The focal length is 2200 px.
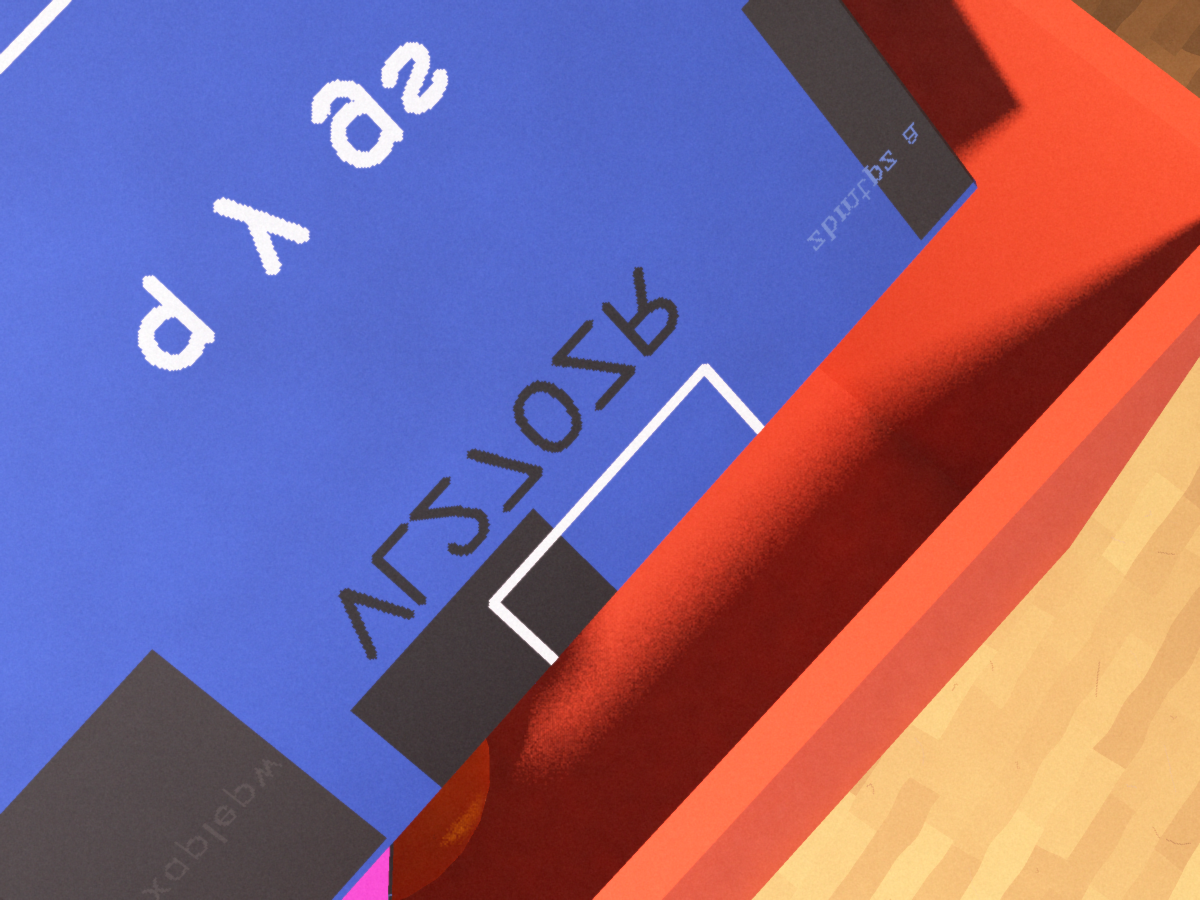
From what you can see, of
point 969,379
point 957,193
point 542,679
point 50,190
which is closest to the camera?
point 50,190

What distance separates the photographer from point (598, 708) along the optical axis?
0.594 m

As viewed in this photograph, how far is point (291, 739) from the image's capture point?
0.369 metres

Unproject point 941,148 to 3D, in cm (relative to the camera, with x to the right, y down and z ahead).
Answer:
(6.1, -5.4, 39.5)

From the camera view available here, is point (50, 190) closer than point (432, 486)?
Yes

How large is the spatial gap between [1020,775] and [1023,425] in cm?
10.0

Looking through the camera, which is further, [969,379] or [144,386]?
[969,379]

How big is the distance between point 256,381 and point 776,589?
283mm

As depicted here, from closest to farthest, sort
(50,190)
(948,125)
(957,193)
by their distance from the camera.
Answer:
(50,190) → (957,193) → (948,125)

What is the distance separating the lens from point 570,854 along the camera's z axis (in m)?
0.581

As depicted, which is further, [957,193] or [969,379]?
[969,379]

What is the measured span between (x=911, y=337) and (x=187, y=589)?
0.265 m

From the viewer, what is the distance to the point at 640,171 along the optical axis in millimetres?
368

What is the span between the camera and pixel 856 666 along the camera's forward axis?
0.376 m

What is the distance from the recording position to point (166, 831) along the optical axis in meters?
0.363

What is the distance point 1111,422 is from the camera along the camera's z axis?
0.414 meters

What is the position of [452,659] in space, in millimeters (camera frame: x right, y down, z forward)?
(-25, 36, 379)

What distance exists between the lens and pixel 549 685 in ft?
1.957

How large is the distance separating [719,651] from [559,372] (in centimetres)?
24.1

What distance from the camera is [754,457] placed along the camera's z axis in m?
0.620

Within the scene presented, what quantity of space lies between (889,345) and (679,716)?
0.115 metres

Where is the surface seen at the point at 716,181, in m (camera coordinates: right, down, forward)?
(0.020, -0.046, 0.375)

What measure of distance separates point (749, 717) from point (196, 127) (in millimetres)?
307
